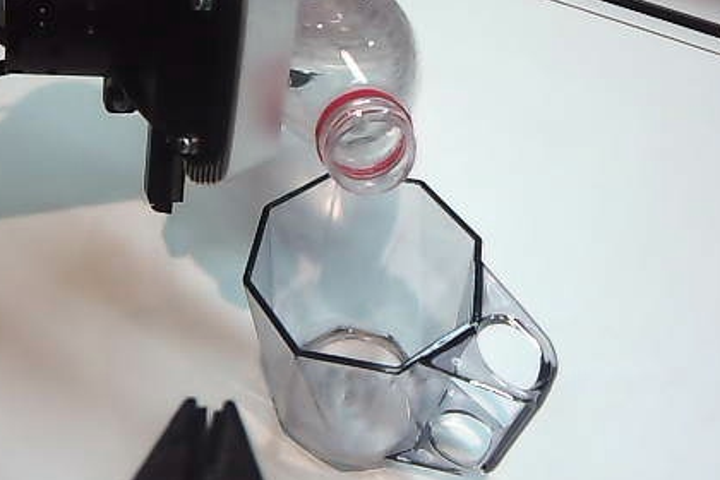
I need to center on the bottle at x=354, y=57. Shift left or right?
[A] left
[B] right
B
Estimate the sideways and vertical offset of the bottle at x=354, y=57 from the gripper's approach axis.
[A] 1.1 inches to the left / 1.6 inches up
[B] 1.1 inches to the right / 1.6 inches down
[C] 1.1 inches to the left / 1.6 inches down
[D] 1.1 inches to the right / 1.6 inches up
B
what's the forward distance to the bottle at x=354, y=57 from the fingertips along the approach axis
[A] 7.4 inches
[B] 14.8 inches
A
